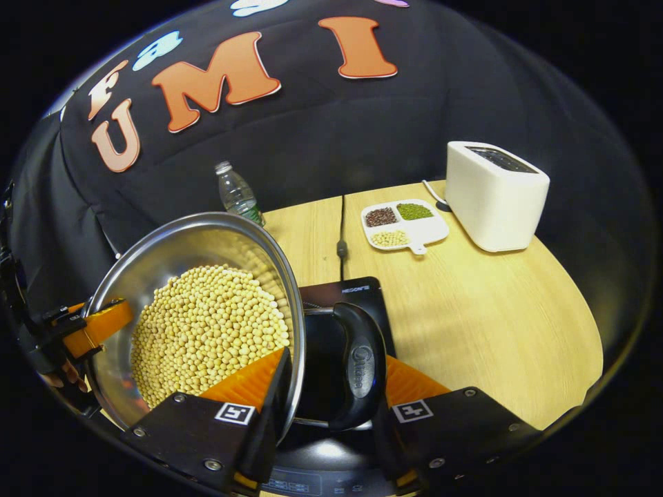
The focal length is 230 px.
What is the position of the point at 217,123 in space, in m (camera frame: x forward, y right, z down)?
(0.462, -0.288, -0.387)

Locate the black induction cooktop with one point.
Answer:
(353, 290)

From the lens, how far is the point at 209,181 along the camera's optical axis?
59.1 centimetres

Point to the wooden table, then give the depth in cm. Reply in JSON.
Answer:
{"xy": [498, 310], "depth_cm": 22.1}

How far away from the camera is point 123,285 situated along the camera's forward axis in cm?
16.3

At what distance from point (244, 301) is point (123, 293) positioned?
154 millimetres

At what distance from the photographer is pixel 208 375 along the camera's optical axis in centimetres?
12.5

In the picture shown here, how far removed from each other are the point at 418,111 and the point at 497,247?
460mm

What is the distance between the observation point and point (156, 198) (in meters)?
0.602

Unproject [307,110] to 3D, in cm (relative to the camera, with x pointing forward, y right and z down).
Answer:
(47.1, -5.0, -39.4)

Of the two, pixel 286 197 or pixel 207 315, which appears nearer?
pixel 207 315

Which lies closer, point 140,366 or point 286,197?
point 140,366

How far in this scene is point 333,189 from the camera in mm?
640

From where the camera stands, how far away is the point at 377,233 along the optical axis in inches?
15.11

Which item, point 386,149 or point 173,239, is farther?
point 386,149

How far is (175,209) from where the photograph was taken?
64.6cm

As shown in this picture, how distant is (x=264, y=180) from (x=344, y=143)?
253mm

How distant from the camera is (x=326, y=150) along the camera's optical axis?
55.5 cm

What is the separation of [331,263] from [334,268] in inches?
0.64

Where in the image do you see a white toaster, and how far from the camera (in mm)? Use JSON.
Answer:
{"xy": [494, 192], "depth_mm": 229}
